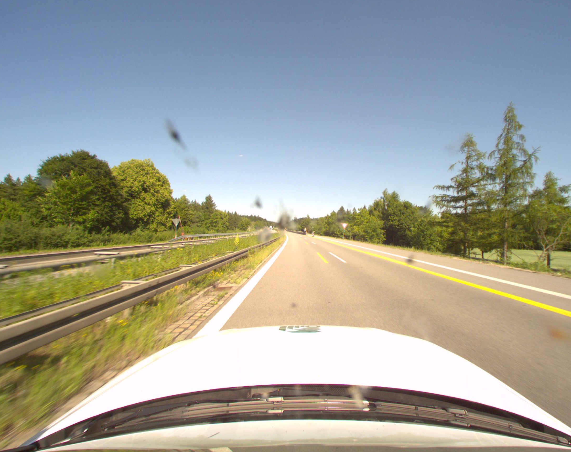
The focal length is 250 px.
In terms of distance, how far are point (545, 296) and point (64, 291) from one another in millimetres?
8907

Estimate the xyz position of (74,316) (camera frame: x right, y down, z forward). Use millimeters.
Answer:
(-2270, 968, 2836)

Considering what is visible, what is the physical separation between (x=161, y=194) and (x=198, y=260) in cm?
7015

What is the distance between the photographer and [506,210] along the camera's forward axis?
50.2ft

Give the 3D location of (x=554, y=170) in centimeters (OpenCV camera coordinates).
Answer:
(3298, -665, 2981)

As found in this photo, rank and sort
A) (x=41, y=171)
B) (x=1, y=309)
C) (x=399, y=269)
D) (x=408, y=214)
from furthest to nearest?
(x=408, y=214), (x=41, y=171), (x=399, y=269), (x=1, y=309)

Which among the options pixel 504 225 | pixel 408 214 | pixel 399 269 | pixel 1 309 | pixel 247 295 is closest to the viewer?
pixel 1 309

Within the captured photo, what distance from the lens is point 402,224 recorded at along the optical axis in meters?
65.5

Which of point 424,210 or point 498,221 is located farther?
point 424,210

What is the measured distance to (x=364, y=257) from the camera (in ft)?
44.9

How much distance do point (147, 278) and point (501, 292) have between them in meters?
7.36

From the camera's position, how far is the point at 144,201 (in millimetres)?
66881

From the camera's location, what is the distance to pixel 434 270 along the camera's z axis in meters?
8.89

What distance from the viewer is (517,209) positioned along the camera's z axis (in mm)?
14126

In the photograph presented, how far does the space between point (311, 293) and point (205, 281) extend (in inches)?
112

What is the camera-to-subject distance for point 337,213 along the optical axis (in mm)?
70699

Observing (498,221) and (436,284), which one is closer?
(436,284)

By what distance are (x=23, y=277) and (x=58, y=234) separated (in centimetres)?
2066

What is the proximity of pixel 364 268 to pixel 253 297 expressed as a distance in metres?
5.39

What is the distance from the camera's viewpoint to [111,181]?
5852 cm

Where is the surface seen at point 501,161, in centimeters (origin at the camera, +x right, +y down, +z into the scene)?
(1303, -381, 1481)

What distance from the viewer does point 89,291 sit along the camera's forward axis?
3.61 meters
